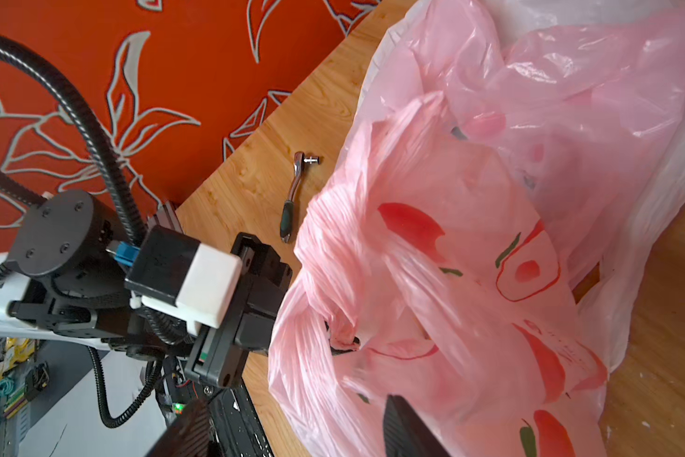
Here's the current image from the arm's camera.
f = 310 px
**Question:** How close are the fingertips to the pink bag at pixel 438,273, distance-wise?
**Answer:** 3.5 inches

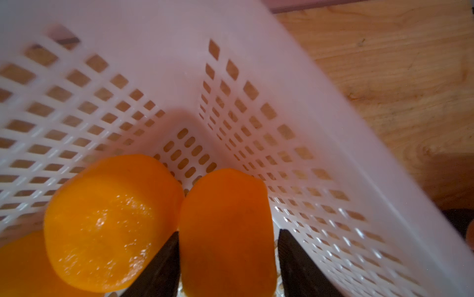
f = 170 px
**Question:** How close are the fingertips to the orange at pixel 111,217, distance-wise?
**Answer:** 2.7 inches

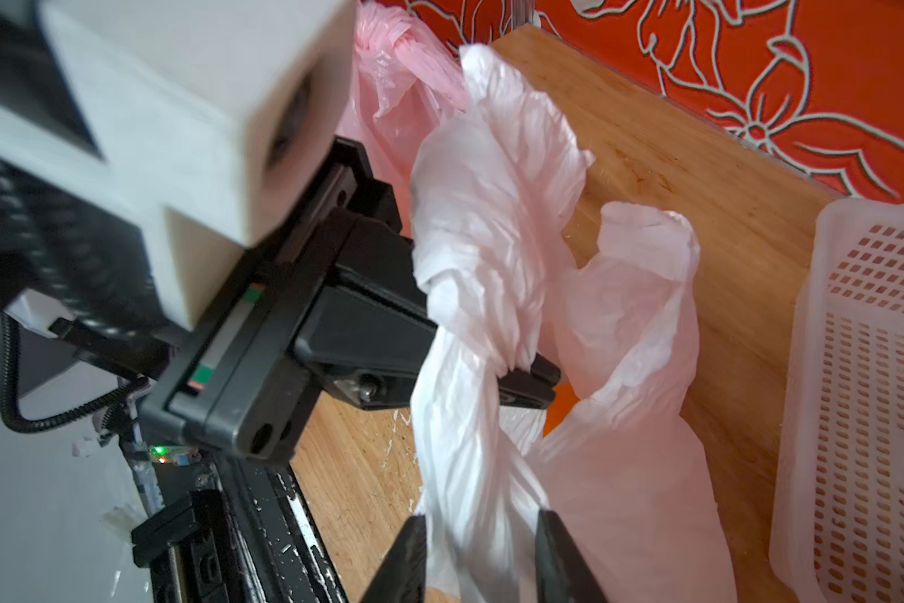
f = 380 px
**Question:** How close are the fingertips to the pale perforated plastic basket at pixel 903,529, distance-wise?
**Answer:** 17.0 inches

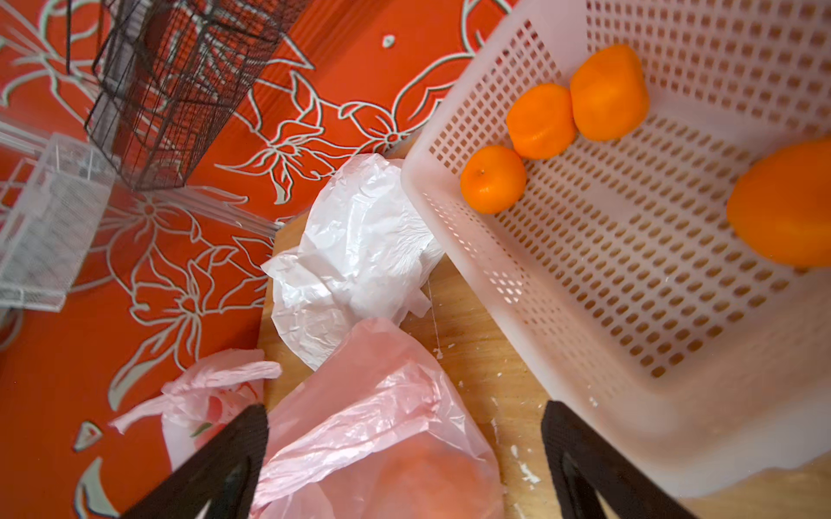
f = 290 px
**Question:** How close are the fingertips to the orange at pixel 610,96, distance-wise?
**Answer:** 11.8 inches

